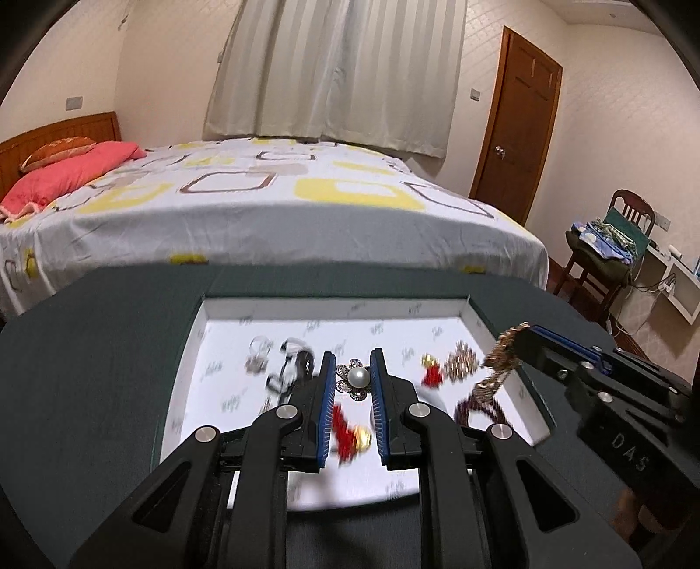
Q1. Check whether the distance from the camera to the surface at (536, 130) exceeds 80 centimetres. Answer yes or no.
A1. Yes

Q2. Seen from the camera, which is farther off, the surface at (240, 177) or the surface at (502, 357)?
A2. The surface at (240, 177)

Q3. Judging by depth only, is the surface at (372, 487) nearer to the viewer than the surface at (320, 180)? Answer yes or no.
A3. Yes

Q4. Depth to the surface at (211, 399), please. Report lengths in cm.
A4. 19.6 centimetres

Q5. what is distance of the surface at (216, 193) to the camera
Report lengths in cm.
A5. 45.7 centimetres

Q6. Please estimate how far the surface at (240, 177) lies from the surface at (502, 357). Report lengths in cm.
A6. 65.9 centimetres

